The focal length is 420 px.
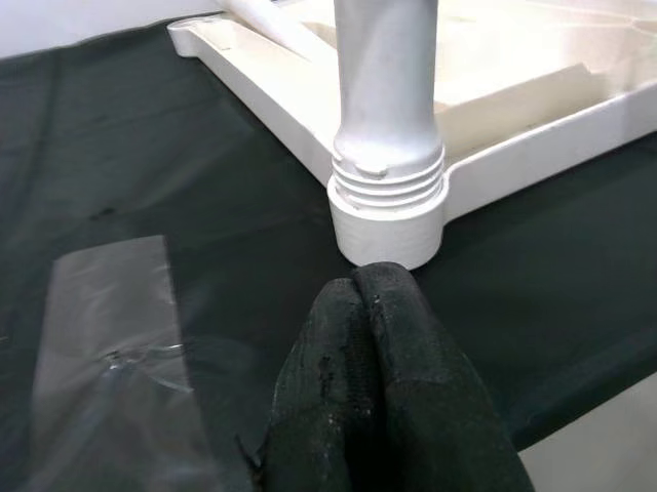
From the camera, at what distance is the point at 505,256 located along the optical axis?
0.640 ft

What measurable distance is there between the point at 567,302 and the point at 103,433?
0.191 metres

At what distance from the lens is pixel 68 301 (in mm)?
204

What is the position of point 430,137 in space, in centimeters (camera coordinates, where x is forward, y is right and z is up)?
(15.5, 3.8, 4.2)

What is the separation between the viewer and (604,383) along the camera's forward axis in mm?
150

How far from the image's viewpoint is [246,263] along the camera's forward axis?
8.33 inches

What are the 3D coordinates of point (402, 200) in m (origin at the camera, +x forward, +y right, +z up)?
(0.163, 0.029, 0.020)

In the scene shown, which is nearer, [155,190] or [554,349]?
[554,349]

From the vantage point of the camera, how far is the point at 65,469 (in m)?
0.144

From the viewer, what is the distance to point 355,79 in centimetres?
14.0

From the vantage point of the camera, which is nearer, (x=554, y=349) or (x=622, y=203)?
(x=554, y=349)

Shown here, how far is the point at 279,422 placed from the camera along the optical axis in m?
0.060

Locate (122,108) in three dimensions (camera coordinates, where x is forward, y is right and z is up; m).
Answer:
(0.384, -0.192, 0.133)

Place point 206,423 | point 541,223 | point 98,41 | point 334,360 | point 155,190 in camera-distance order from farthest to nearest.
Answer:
point 98,41
point 155,190
point 541,223
point 206,423
point 334,360

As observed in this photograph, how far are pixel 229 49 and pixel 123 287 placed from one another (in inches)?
12.06

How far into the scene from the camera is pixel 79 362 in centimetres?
17.7

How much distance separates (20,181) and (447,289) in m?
0.308

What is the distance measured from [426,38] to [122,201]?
0.708ft

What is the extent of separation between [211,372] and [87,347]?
6.0 cm

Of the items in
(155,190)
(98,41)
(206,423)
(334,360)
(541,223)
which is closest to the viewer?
(334,360)

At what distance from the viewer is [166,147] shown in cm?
31.6

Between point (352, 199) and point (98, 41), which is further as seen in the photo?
point (98, 41)

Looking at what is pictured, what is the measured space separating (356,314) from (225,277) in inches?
5.70
